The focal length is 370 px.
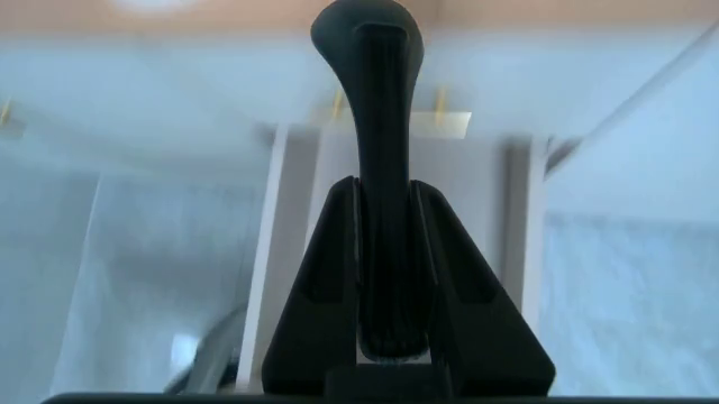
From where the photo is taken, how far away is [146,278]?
3.814 feet

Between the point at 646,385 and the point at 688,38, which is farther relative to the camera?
the point at 646,385

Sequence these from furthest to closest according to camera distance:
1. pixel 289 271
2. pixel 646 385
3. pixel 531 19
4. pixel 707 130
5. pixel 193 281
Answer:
pixel 193 281 → pixel 646 385 → pixel 289 271 → pixel 707 130 → pixel 531 19

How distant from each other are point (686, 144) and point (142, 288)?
134.6cm

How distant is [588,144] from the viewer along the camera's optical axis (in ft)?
1.494

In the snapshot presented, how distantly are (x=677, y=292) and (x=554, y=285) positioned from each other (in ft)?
0.844

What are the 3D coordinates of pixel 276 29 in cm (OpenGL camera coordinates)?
(-5.5, 11.8, -25.3)

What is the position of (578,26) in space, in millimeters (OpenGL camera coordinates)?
(138, 109, -228)

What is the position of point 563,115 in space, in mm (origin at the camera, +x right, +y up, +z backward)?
(213, 88, -378)

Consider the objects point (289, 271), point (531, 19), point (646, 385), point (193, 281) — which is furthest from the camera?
point (193, 281)

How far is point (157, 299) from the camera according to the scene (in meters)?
1.153

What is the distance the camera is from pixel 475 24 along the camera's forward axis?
0.755 ft

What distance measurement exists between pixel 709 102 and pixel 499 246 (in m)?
0.311

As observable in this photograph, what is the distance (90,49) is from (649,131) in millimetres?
570

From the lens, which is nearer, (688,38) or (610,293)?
(688,38)

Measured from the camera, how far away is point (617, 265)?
0.873m

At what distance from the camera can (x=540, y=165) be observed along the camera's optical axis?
1.519 feet

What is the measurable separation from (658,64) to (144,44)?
40.9cm

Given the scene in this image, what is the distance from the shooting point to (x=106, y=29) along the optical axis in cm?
27.7

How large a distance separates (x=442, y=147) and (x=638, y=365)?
73.6 cm

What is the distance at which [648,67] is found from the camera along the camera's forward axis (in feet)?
0.915

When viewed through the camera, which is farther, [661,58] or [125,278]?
[125,278]

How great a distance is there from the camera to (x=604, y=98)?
0.333 meters
